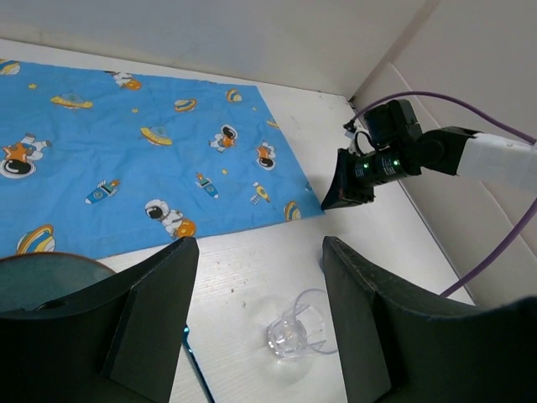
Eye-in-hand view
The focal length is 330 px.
[request] To group a napkin with the cloth at pixel <120, 163>, which side of the photo, left or right, should it be placed on?
[reply] left
[request] Would turning the camera right reduce the error in centring the cloth at pixel <120, 163>?
[reply] no
